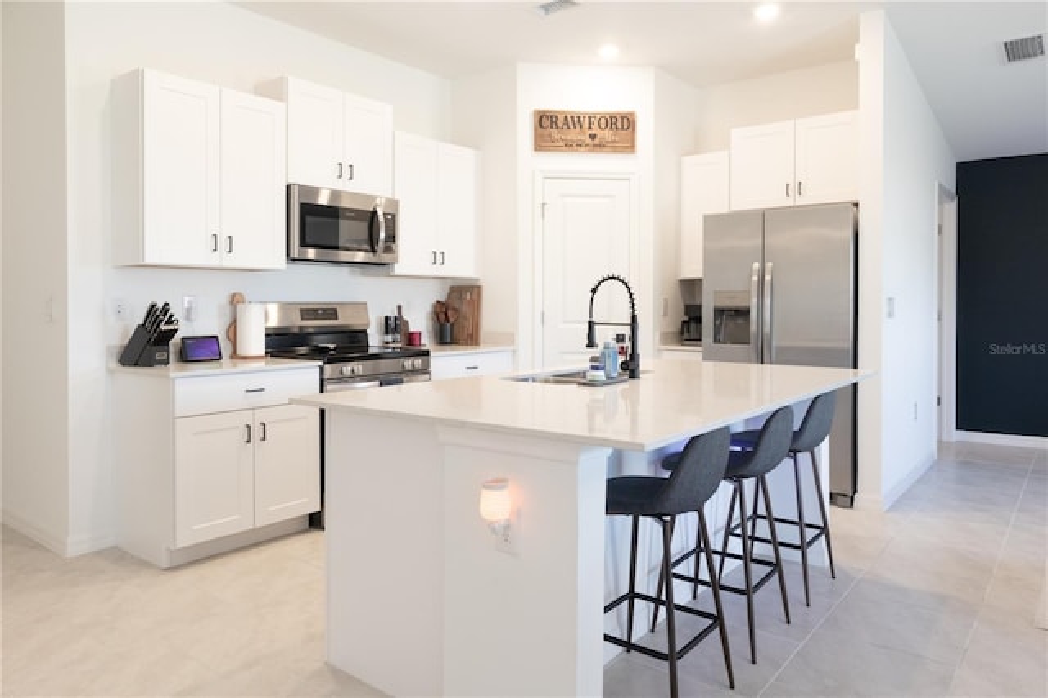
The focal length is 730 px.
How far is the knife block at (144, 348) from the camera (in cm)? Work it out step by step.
Edge pixels: (119, 363), (177, 327)
Actual size ≈ 33.0 cm
Size in the image = sqrt((177 - 119)^2 + (363 - 327)^2) = 68 px
Depth = focal length * actual size / size in the image = 730 * 33.0 / 68 = 354.3 cm
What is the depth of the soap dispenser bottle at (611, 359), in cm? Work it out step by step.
Edge pixels: (608, 339), (611, 379)
Actual size ≈ 16.3 cm
Size in the image = sqrt((611 - 608)^2 + (379 - 339)^2) = 40 px
Depth = focal length * actual size / size in the image = 730 * 16.3 / 40 = 297.5 cm
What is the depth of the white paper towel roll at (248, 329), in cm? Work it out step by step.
Edge pixels: (250, 302), (250, 357)
Actual size ≈ 29.9 cm
Size in the image = 357 - 302 = 55 px
Depth = focal length * actual size / size in the image = 730 * 29.9 / 55 = 396.9 cm
